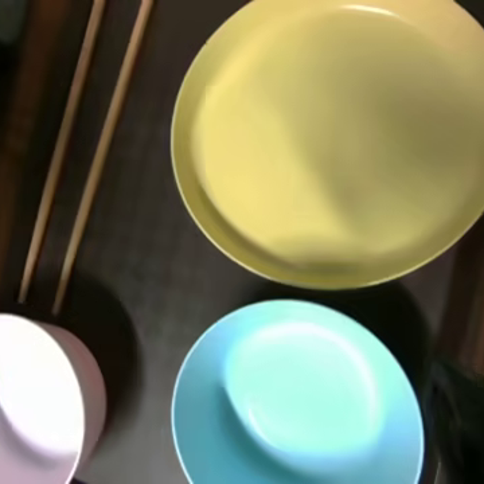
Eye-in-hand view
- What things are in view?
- A yellow plate, a light blue bowl, a pale pink cup and a pair of chopsticks are in view.
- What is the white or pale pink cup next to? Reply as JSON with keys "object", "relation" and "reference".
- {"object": "pale pink cup", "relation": "next to", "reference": "chopsticks"}
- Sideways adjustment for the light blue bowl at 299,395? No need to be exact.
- 2 in to the right
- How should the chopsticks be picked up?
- Grip them gently near the middle.
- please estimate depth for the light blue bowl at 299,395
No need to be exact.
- 10 in
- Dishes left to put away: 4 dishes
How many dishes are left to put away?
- 4 dishes
